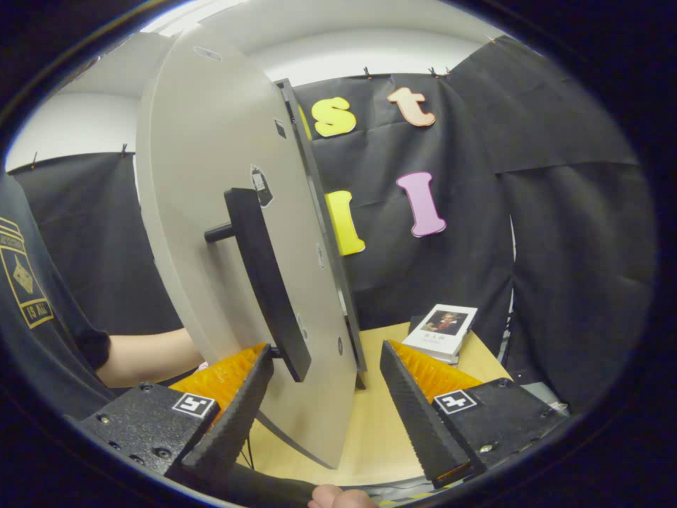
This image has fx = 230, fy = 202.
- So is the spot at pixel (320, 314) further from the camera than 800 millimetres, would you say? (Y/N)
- N
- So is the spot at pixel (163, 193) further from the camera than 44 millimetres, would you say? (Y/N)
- Y
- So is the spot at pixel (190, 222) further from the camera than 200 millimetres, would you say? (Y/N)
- N
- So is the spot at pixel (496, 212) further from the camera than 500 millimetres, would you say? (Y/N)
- Y
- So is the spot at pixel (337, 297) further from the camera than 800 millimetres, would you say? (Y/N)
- N
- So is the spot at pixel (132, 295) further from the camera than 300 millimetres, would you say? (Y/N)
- Y
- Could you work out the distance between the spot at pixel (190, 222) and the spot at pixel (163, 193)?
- 27 millimetres
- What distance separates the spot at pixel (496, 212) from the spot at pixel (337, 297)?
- 885 millimetres
